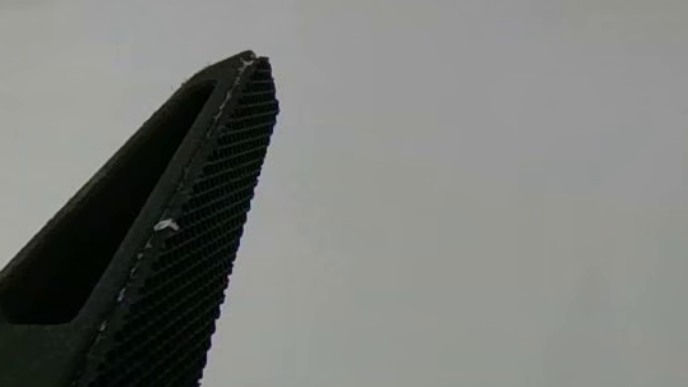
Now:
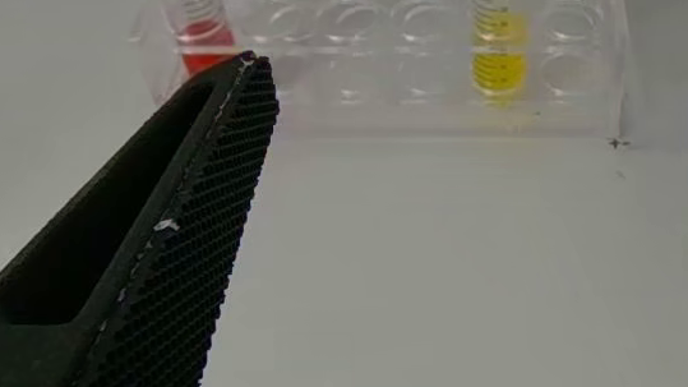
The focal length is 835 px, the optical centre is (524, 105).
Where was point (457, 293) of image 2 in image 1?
out of view
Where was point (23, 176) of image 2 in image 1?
out of view
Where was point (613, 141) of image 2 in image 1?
out of view
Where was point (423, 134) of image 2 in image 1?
out of view
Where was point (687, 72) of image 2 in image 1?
out of view
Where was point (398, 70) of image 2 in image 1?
out of view
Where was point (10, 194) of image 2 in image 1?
out of view
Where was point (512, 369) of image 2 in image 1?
out of view
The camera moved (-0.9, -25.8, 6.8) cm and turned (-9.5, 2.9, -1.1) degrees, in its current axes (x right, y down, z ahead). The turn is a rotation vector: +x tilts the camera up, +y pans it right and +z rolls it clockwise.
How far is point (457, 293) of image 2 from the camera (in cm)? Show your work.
Match in image 1: out of view, so can't triangulate
Depth by eye ≈ 38.2 cm
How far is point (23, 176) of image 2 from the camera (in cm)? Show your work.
Match in image 1: out of view, so can't triangulate
Depth by eye ≈ 42.3 cm
